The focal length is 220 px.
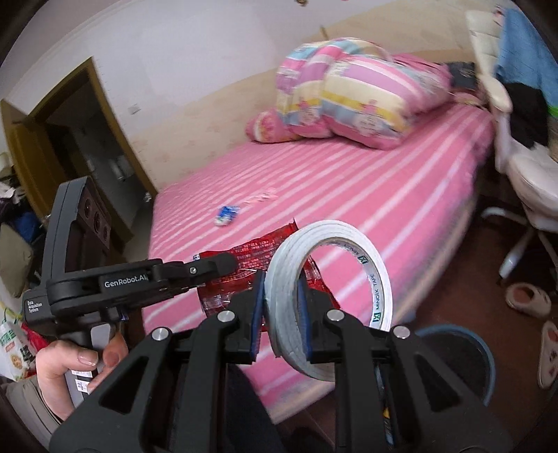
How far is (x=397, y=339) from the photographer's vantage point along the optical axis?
0.060 metres

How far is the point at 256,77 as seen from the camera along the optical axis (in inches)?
69.68

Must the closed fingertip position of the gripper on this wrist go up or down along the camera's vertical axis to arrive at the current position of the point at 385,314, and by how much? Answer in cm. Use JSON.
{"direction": "down", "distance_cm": 2.7}

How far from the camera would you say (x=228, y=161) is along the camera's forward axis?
1.269m

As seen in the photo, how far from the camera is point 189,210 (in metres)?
0.830

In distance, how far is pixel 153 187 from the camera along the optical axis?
1698mm

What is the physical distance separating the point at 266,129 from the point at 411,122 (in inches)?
32.32

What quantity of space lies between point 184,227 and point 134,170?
1362 millimetres

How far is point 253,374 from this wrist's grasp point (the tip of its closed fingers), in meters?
0.265

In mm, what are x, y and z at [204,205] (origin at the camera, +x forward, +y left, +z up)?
(792, 289, 69)

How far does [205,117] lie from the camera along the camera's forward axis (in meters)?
1.700

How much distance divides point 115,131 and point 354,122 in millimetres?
1875

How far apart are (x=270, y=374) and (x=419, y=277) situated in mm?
420

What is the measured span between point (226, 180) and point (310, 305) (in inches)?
36.07

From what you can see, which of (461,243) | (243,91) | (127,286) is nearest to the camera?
(127,286)

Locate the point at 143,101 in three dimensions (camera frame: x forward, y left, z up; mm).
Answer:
(1373, 1190, 1063)

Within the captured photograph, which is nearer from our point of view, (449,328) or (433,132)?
(449,328)

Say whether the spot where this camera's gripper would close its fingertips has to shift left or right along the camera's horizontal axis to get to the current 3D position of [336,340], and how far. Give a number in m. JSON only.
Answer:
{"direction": "right", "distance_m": 0.019}

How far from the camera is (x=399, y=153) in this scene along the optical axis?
545mm

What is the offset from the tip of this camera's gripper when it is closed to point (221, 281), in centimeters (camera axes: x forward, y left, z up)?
(3.6, 4.8, -1.0)

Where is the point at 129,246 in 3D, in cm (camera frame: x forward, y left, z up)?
(250.4, 213.1, -32.4)

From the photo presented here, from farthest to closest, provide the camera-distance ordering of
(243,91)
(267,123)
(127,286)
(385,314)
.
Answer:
(243,91) → (267,123) → (385,314) → (127,286)

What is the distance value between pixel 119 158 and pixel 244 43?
3.603m

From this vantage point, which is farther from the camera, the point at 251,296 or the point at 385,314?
the point at 385,314

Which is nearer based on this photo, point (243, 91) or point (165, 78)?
point (165, 78)

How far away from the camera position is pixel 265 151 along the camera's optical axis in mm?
1106

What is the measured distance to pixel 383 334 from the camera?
0.069 metres
